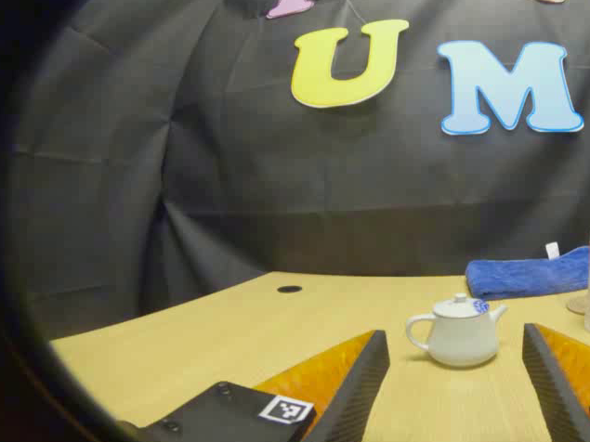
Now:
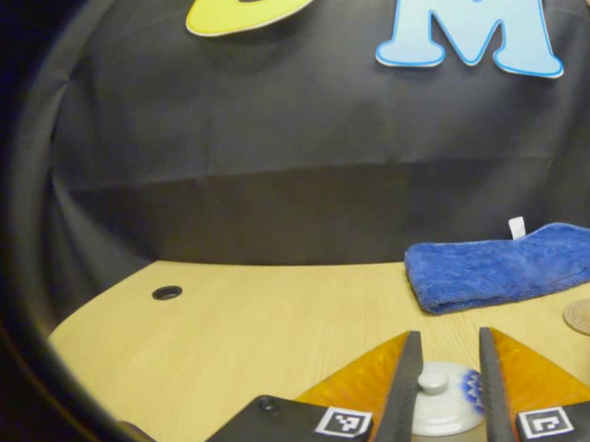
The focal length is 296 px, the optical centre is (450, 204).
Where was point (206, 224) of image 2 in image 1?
[319, 244]
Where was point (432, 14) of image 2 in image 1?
[478, 89]
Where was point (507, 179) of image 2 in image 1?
[544, 214]
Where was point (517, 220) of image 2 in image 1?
[553, 244]
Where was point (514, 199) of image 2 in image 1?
[550, 228]
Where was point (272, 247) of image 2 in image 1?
[370, 262]
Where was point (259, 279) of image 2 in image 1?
[360, 283]
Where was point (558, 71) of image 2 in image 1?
[579, 125]
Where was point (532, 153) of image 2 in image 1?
[563, 192]
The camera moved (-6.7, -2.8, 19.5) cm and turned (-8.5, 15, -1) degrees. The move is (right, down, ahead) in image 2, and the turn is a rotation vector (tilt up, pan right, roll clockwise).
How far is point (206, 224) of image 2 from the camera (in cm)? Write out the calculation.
Same point in image 1: (319, 244)
Lens distortion: too large to triangulate
Depth by eye ≈ 39.6 cm
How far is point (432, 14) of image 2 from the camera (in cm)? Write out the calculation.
Same point in image 1: (478, 89)
Lens distortion: too large to triangulate
Depth by eye ≈ 45.8 cm
